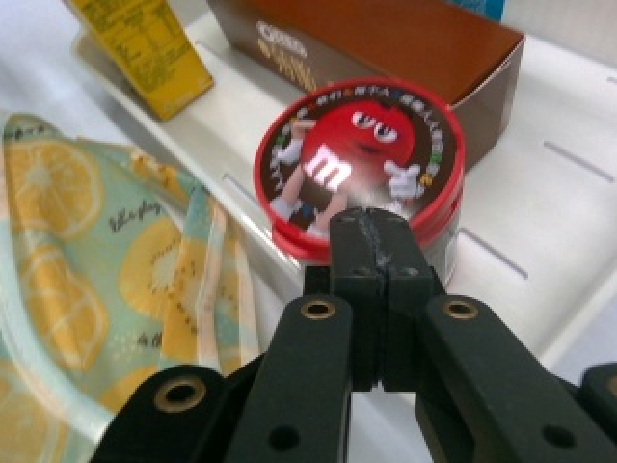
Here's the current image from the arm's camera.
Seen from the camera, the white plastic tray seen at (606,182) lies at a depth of 178 millimetres.
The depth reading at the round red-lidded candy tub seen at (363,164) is 122 millimetres.
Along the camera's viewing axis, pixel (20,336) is 124 millimetres out.
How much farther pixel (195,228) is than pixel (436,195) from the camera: 71 millimetres.
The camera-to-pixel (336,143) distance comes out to 127 millimetres.
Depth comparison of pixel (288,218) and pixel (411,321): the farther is pixel (288,218).
